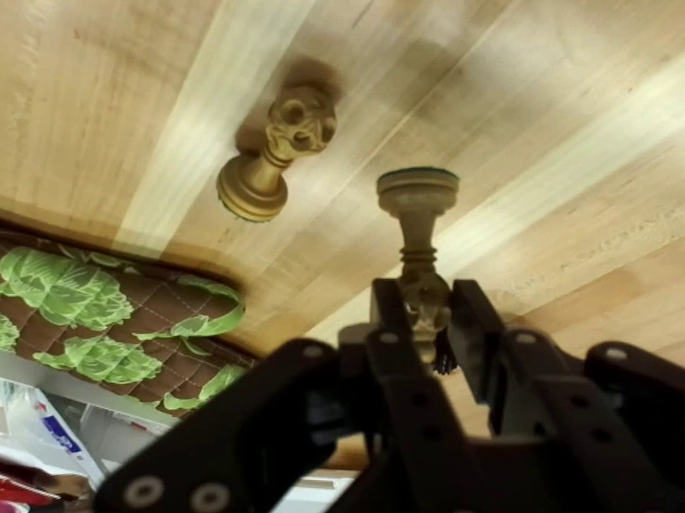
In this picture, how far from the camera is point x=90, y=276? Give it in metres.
0.286

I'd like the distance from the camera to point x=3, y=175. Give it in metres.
0.261

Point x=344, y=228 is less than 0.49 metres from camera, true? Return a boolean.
True

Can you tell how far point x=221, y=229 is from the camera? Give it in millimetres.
267

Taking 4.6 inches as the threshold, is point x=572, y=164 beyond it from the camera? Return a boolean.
True

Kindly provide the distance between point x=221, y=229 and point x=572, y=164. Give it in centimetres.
16.5

